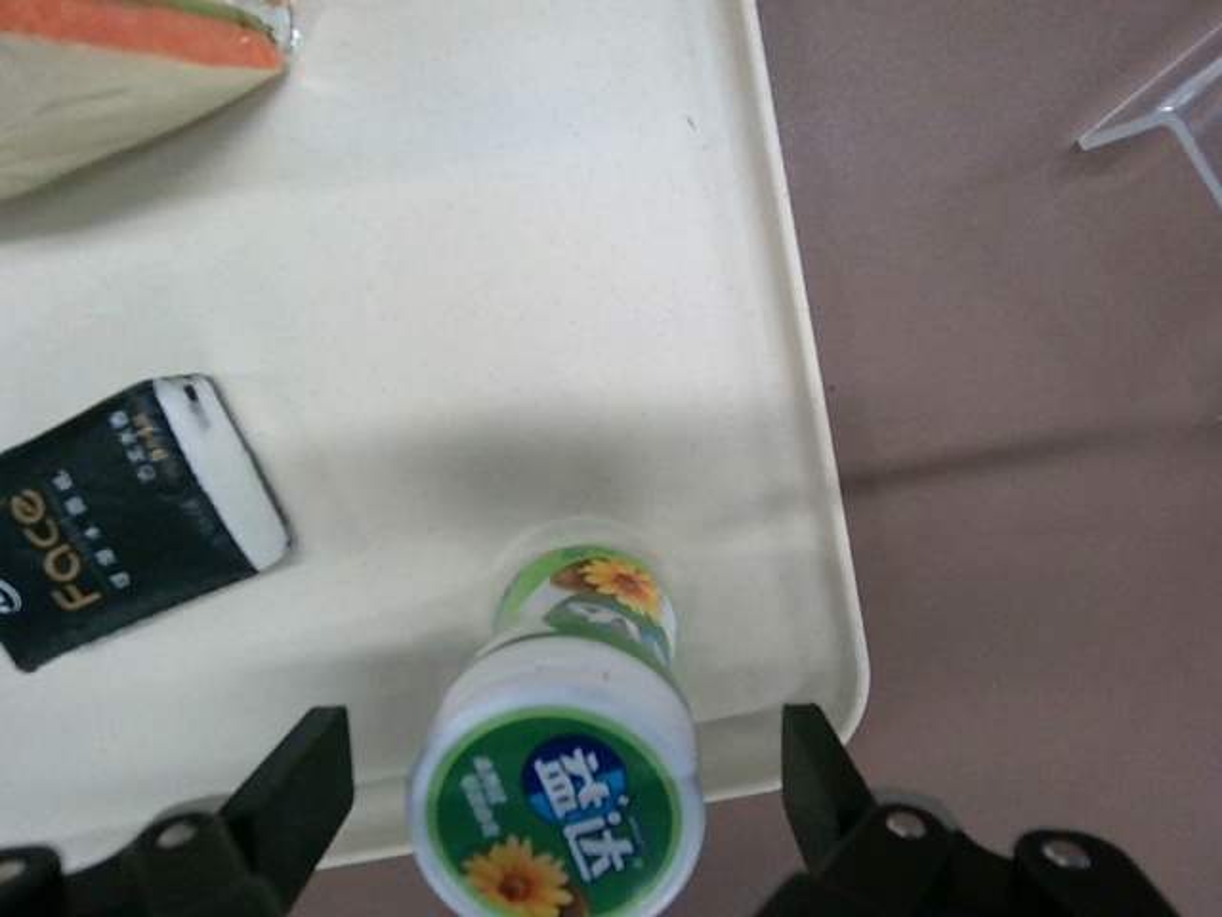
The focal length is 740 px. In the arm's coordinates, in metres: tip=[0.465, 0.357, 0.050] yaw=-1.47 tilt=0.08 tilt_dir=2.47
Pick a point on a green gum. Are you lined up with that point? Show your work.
Green gum: at (568, 749)
Going straight down, the gripper lands at: (573, 712)
Offset right in the picture ≈ 0.003 m
Offset up in the picture ≈ 0.009 m, ignoring height (the point only appears below the landing spot because of the viewpoint)
Picture right, in the arm's axes = (cos(yaw), sin(yaw)) = (cos(-1.47), sin(-1.47)) = (0.101, -0.995)
Picture up, in the arm's axes = (-sin(yaw), cos(yaw)) = (0.995, 0.101)
Move = offset right × picture right + offset up × picture up = 0.003 × (0.101, -0.995) + 0.009 × (0.995, 0.101) = (0.009, -0.002) m
New position = tip + move = (0.465, 0.357) + (0.009, -0.002) = (0.474, 0.355) m
Distance to move = √(0.009² + (-0.002)²) = 0.009 m
Lined up (within 0.02 m)? 0.009 < 0.02, so yes
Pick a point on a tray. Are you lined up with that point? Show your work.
Tray: at (495, 251)
Going straight down, the gripper lands at: (573, 712)
Offset right in the picture ≈ -0.024 m
Offset up in the picture ≈ 0.100 m
Picture right, in the arm's axes = (cos(yaw), sin(yaw)) = (cos(-1.47), sin(-1.47)) = (0.101, -0.995)
Picture up, in the arm's axes = (-sin(yaw), cos(yaw)) = (0.995, 0.101)
Move = offset right × picture right + offset up × picture up = -0.024 × (0.101, -0.995) + 0.100 × (0.995, 0.101) = (0.097, 0.034) m
New position = tip + move = (0.465, 0.357) + (0.097, 0.034) = (0.562, 0.391) m
Distance to move = √(0.097² + 0.034²) = 0.103 m
Lined up (within 0.02 m)? 0.103 ≥ 0.02, so no
